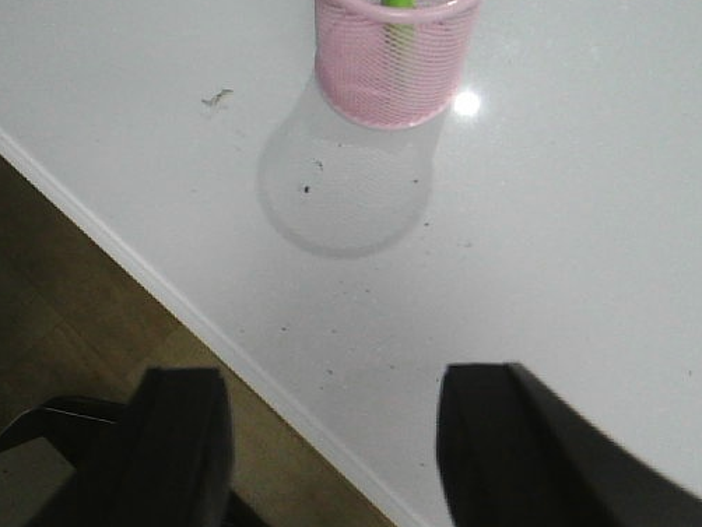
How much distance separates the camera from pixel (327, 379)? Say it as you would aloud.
three hundred twenty-eight millimetres
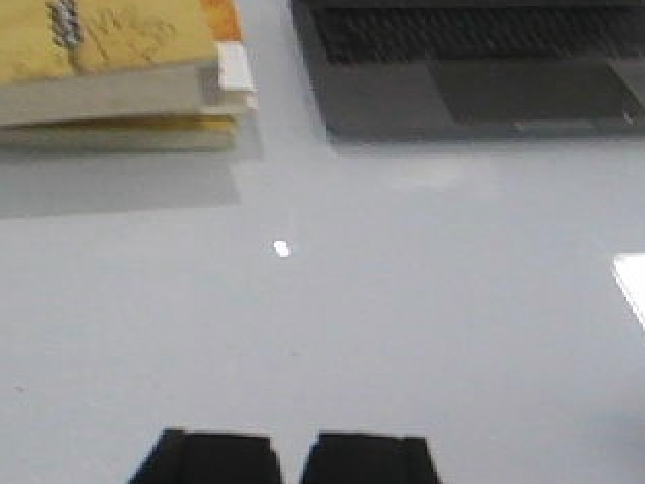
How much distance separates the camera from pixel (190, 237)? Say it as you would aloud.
five hundred sixty-four millimetres
